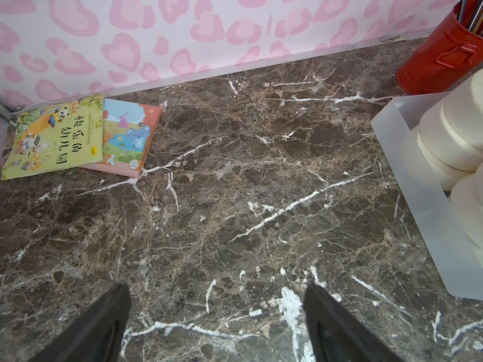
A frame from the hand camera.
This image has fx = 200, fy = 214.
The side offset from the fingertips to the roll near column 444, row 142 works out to 33 cm right.
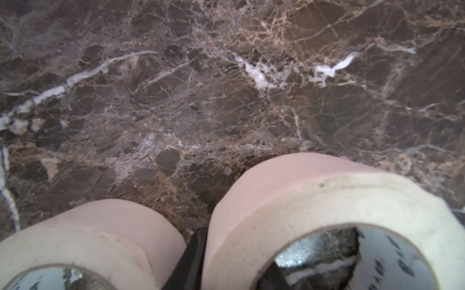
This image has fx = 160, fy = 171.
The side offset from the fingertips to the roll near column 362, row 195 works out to 5 cm right.
